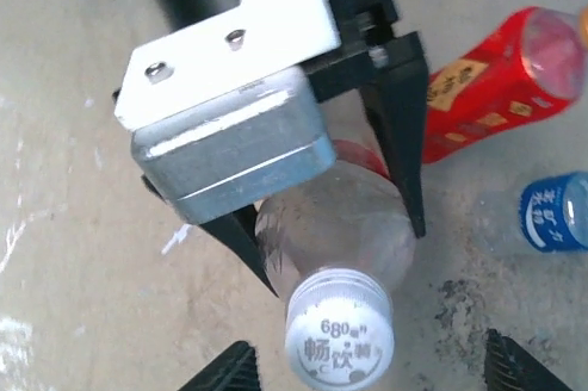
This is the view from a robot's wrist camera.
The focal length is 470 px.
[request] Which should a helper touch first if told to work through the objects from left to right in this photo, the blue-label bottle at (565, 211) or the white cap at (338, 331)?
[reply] The white cap.
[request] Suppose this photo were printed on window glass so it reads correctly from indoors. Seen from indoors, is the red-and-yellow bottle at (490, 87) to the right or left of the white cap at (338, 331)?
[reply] Right.
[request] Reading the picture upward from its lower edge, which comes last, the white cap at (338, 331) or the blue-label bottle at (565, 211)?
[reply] The blue-label bottle.
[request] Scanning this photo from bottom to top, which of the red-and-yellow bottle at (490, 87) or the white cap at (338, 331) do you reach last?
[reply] The red-and-yellow bottle.
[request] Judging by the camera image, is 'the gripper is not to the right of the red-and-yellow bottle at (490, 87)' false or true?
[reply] True.
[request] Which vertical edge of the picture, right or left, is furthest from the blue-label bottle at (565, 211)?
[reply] Left.
